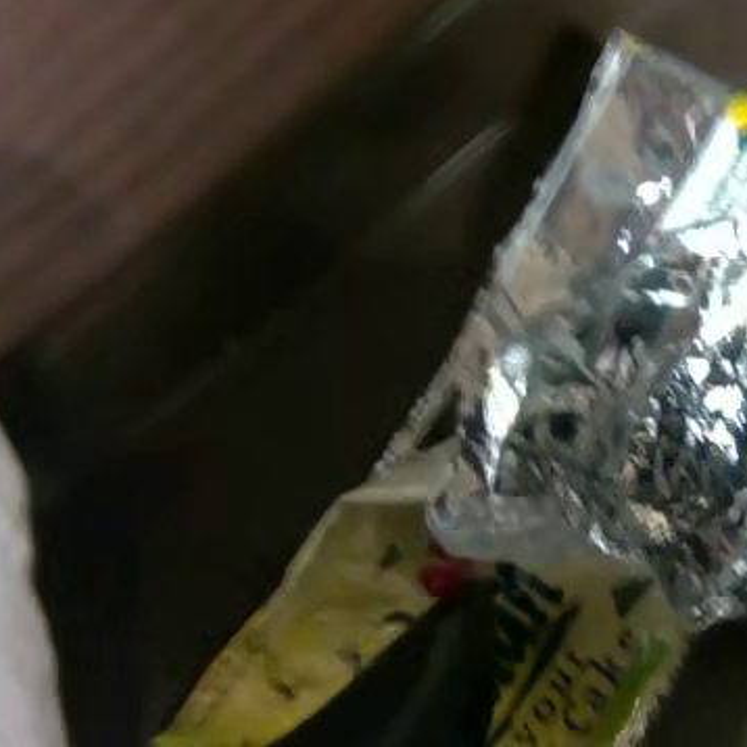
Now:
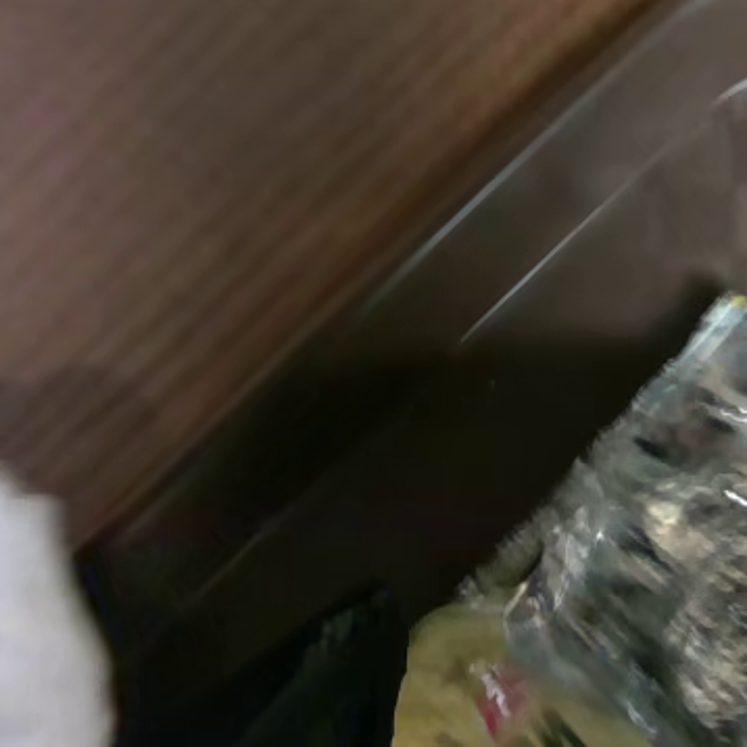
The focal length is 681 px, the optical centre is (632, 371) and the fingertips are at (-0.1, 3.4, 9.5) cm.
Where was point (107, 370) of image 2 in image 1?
[45, 162]
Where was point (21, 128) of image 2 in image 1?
out of view
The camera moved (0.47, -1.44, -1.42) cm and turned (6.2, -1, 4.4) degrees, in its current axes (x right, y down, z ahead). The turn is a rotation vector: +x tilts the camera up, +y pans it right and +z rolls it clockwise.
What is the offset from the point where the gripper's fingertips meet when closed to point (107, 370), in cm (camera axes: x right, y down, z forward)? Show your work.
Same point in image 1: (45, 162)
Lens distortion: small
Without the rotation = (45, 162) rotated by (-6.2, 1, -4.4) degrees = (68, 286)
Parallax in y = 286 − 370 = -84 px
Pixels from centre = 286 − 371 = -85 px
Depth = (focal length × move down − pixels from centre × move ahead) / parallax = (681 × (-1.44) − (-85) × (-1.42)) / (-84) = (-980.64 − 120.7) / (-84) = -1101.34 / (-84) = 13.1 cm
Right of the camera ≈ -10.3 cm
Down from the camera ≈ 0.0 cm
Offset = (right, down, depth) − fingertips = (-10.3, 0.0, 13.1) − (-0.1, 3.4, 9.5) = (-10.2, -3.4, 3.6) cm
Would closing now pinch that exact spot? no
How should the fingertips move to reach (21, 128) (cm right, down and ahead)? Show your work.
Same point in image 1: out of view, so can't triangulate
Estimated depth ≈ 13.2 cm
Right of the camera ≈ -12.0 cm
Down from the camera ≈ -4.8 cm
Offset = (right, down, depth) − fingertips = (-12.0, -4.8, 13.2) − (-0.1, 3.4, 9.5) = (-11.9, -8.2, 3.7) cm
Would closing now pinch that exact spot? no
